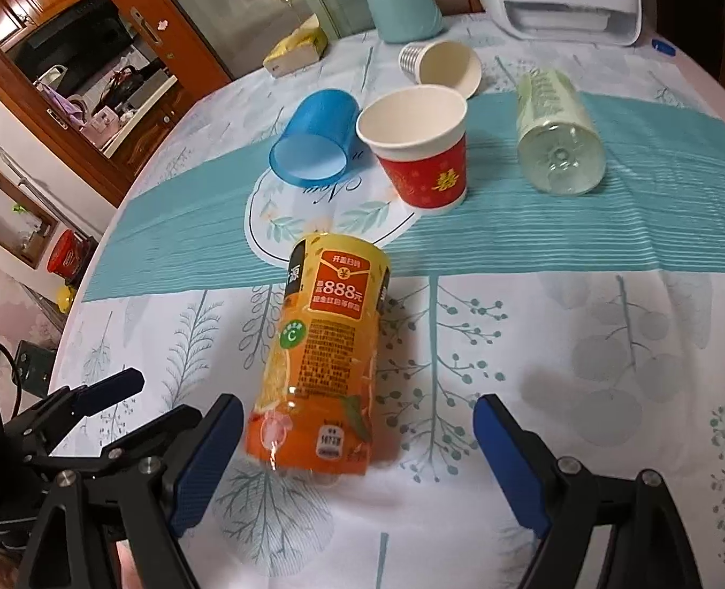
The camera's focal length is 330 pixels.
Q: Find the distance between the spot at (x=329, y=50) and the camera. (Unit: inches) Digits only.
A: 19.7
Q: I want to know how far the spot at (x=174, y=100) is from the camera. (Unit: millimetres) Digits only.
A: 1294
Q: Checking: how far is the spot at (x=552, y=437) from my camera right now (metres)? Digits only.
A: 0.137
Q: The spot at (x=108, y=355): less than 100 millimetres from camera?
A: No.
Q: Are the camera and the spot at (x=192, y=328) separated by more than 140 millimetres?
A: Yes.
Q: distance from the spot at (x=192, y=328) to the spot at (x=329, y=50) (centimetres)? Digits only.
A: 56.1
